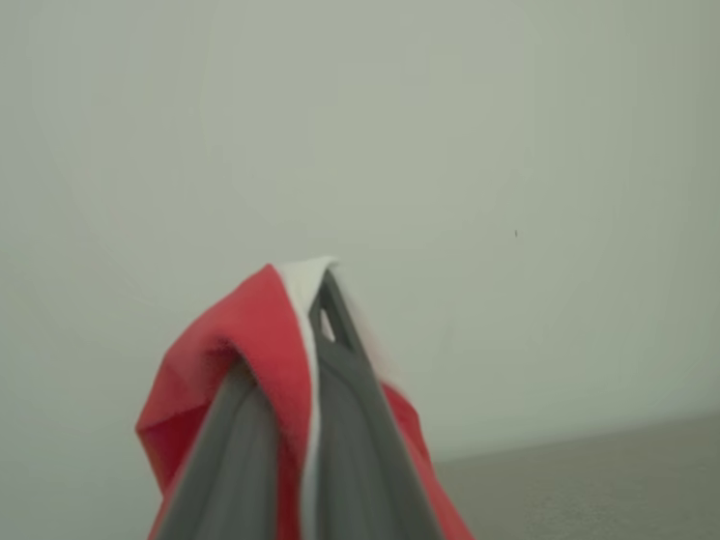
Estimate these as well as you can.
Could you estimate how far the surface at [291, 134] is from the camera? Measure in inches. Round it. approx. 19 in
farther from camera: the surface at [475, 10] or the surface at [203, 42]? the surface at [475, 10]
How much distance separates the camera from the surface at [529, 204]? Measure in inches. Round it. approx. 23 in
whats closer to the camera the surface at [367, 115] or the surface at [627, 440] the surface at [367, 115]
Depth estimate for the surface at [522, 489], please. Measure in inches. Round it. approx. 19 in
